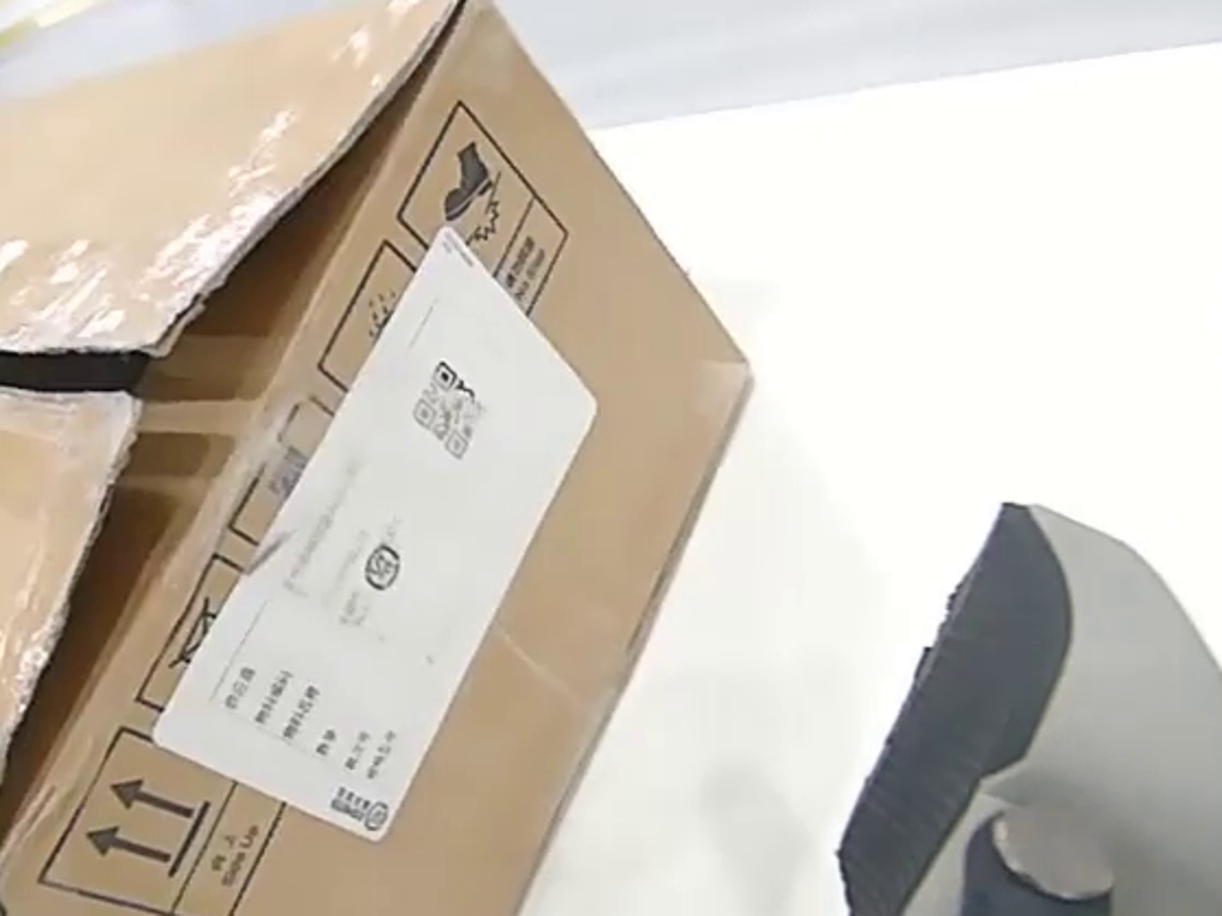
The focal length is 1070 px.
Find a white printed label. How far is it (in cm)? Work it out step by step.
Position in the image: (326, 672)
Endpoints: (265, 792), (512, 298)
Size in the image = √((512 − 265)² + (792 − 298)²) = 552 px
True size ≈ 12.5 cm
Distance from the camera = focal length × true size ÷ size in the image = 1070 × 12.5 ÷ 552 = 24.2 cm
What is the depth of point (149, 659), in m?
0.202
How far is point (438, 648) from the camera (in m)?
0.258
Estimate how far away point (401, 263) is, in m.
0.228
